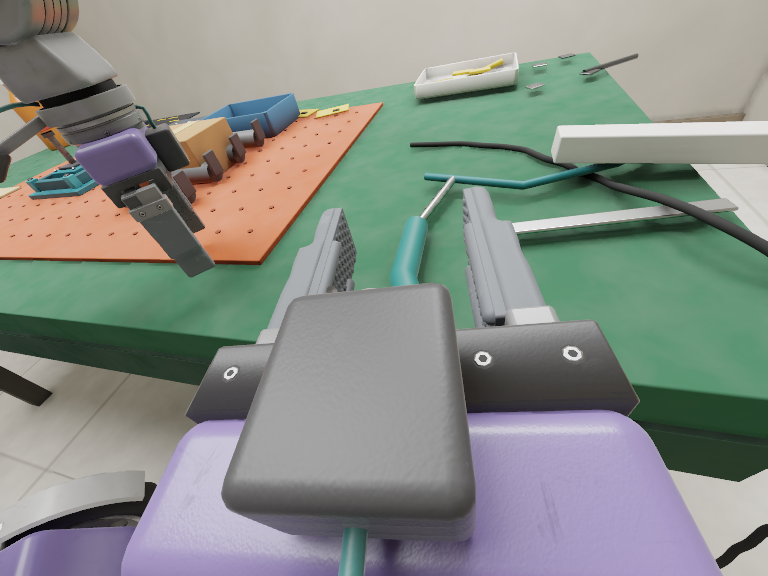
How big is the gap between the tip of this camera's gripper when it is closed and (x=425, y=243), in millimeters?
196

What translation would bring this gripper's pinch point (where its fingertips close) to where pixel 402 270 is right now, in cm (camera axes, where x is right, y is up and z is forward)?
(0.6, -1.6, 12.7)

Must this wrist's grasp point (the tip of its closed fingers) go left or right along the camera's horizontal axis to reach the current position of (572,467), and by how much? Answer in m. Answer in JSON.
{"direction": "right", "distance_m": 0.020}

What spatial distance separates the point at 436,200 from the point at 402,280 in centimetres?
14.7

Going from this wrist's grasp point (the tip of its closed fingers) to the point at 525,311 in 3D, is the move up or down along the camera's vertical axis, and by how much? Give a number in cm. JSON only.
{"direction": "down", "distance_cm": 3.8}

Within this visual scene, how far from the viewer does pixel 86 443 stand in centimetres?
109.6

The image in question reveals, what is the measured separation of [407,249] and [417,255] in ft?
0.037

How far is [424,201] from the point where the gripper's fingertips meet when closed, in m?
0.272

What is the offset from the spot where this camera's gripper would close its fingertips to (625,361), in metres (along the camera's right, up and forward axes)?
(0.153, -0.082, 0.056)

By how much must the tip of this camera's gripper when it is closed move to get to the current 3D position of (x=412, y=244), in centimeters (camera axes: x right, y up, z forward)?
(1.8, 1.1, 15.4)

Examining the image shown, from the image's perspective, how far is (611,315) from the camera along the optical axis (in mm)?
238

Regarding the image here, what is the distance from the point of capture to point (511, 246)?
106 mm

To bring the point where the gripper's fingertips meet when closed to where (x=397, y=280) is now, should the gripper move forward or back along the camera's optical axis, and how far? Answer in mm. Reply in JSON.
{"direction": "forward", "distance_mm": 121}

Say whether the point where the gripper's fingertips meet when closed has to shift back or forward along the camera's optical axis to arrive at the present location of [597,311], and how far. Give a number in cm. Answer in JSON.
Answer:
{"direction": "forward", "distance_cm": 8.8}

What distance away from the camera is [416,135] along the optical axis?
0.586 m

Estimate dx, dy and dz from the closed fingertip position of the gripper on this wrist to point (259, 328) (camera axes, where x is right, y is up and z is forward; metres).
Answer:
(-0.131, -0.071, 0.148)

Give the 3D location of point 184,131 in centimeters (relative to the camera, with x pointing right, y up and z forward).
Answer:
(-37.8, 29.7, 59.3)

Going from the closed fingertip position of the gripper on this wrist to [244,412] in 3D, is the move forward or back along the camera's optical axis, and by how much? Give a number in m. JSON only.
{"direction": "back", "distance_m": 0.085}

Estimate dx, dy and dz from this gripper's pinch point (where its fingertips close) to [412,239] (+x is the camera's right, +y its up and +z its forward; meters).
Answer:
(0.018, 0.017, 0.159)
